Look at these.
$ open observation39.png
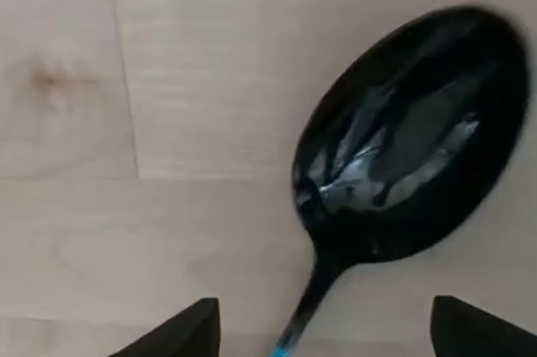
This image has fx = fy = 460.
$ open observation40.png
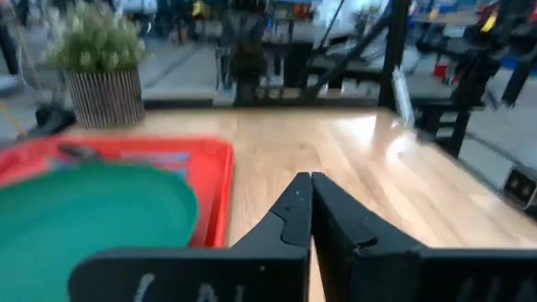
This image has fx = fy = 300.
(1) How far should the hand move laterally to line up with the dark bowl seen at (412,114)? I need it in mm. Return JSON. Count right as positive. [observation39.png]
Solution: {"right_mm": 18}
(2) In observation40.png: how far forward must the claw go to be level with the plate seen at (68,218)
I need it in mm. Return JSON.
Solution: {"answer_mm": 188}
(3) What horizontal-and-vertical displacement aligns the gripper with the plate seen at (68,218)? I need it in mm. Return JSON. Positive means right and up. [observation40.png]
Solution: {"right_mm": -255, "up_mm": -146}
